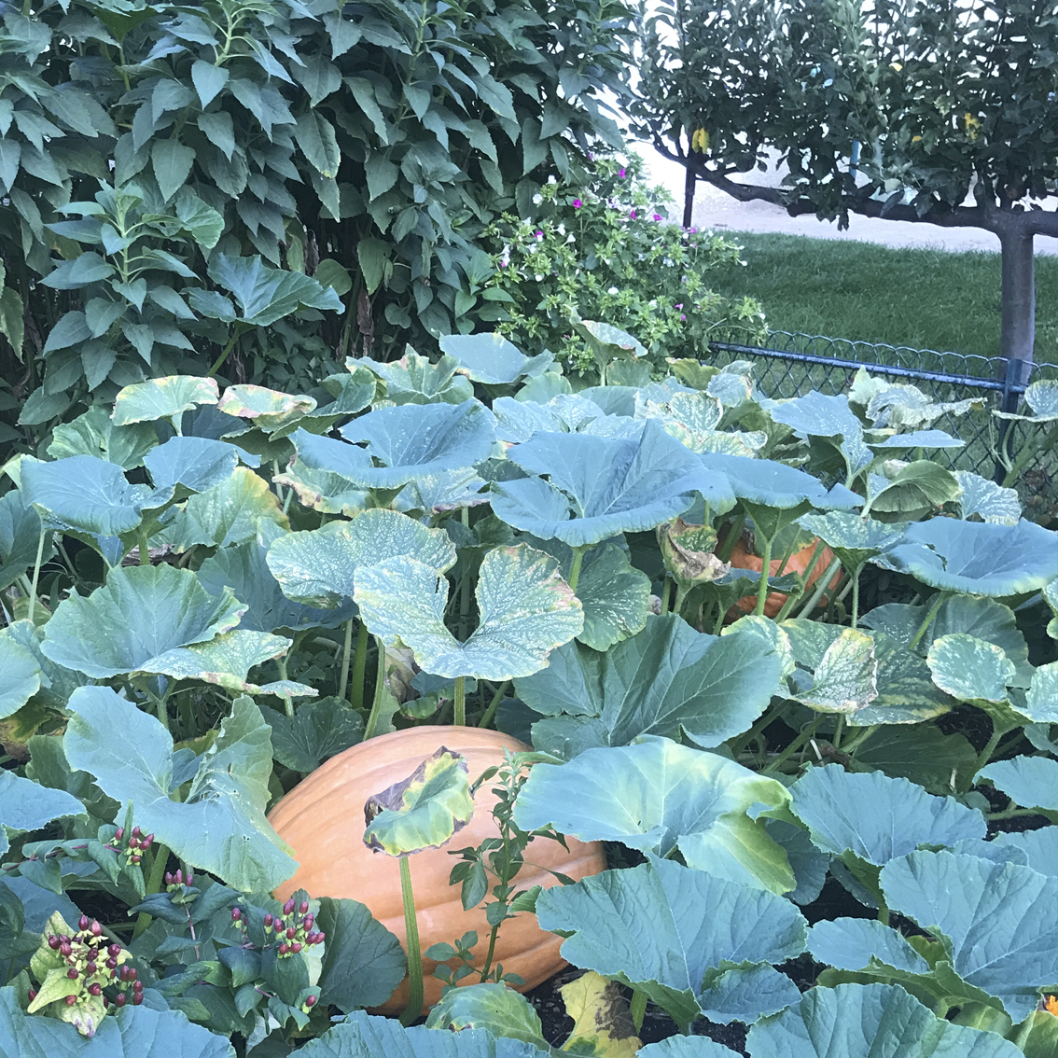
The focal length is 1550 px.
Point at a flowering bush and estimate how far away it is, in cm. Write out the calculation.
Position in the image: (609, 270)
Edges: (494, 253), (759, 306)
Span in the image = sqrt((759 - 494)^2 + (306 - 253)^2) = 270 px
Real span: about 81.1 cm
Depth = focal length * real span / span in the image = 1550 * 81.1 / 270 = 465.6 cm
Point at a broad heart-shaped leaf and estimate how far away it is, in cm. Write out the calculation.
Position in the image: (662, 808)
Edges: (529, 776), (785, 853)
Span in the image = sqrt((785 - 529)^2 + (853 - 776)^2) = 267 px
Real span: about 33.7 cm
Depth = focal length * real span / span in the image = 1550 * 33.7 / 267 = 195.6 cm
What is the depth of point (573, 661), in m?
2.37
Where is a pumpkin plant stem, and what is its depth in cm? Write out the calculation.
Position in the image: (410, 947)
Edges: (407, 856), (415, 1019)
Span in the image = sqrt((415 - 407)^2 + (1019 - 856)^2) = 163 px
Real span: about 21.5 cm
Depth = focal length * real span / span in the image = 1550 * 21.5 / 163 = 204.4 cm
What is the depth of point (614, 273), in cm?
466.6
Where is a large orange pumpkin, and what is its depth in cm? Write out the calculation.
Position in the image: (377, 873)
Edges: (300, 784), (561, 939)
Span in the image = sqrt((561 - 300)^2 + (939 - 784)^2) = 304 px
Real span: about 43.1 cm
Depth = focal length * real span / span in the image = 1550 * 43.1 / 304 = 219.8 cm
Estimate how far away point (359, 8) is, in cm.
385.0
